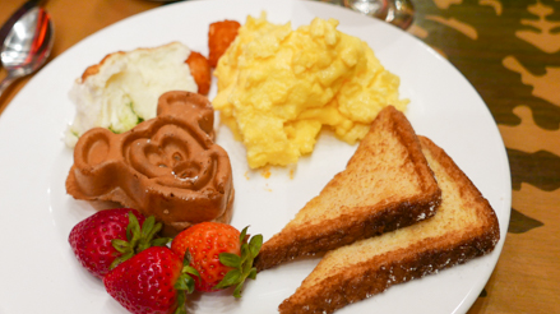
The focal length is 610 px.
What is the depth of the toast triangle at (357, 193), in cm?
27.9
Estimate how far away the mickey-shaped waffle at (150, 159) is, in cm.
29.6
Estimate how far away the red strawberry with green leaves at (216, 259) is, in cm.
25.8
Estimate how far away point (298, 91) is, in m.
0.324
